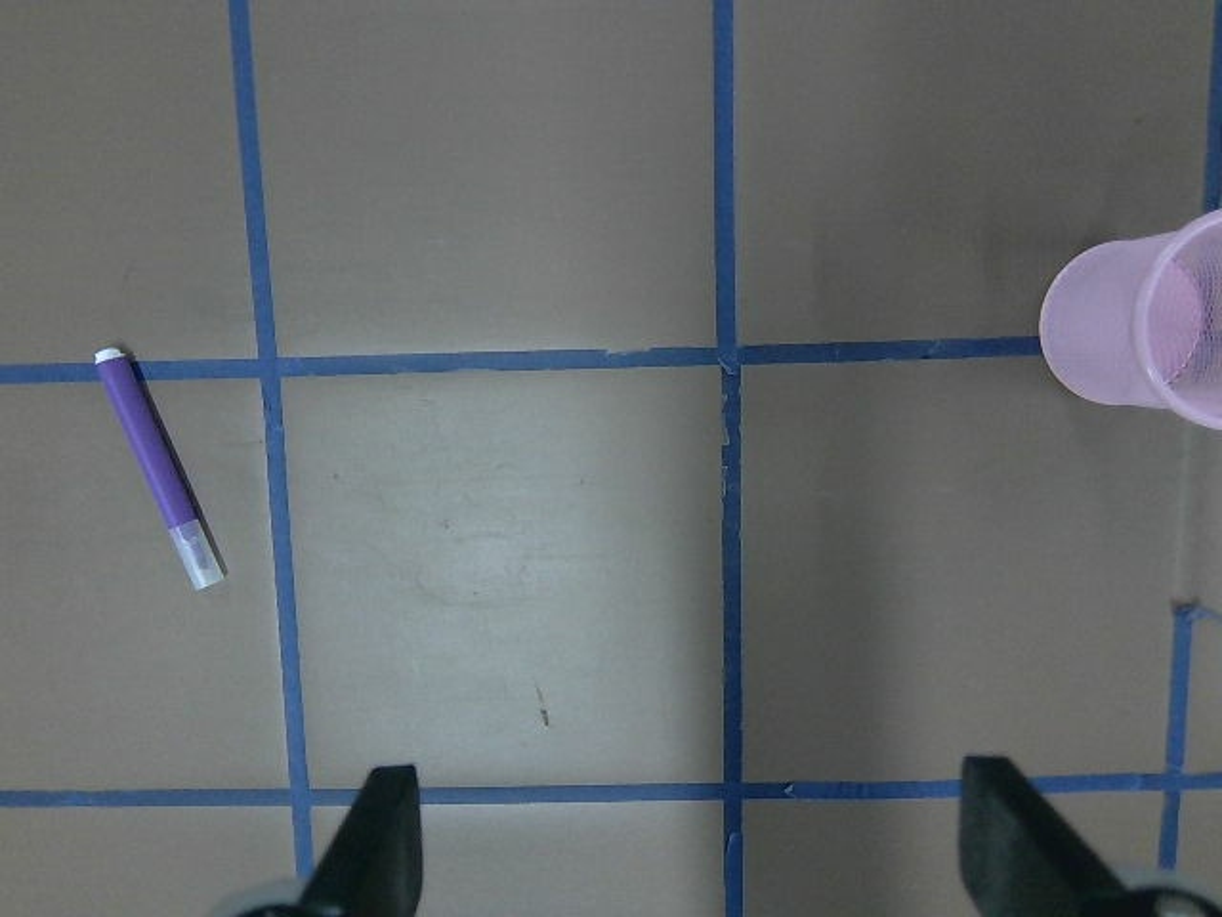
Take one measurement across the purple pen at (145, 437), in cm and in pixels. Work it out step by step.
True size ≈ 13.5 cm
Opposite edges: (107, 350), (210, 584)
Size in pixels = sqrt((210 - 107)^2 + (584 - 350)^2) = 256 px
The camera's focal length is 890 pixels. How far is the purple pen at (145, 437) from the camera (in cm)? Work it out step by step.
Depth = focal length * true size / size in pixels = 890 * 13.5 / 256 = 46.9 cm
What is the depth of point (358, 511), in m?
0.481
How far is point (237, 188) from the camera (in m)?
0.450
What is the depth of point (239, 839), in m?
0.521
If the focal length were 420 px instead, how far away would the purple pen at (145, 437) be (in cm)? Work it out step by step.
Depth = focal length * true size / size in pixels = 420 * 13.5 / 256 = 22.1 cm
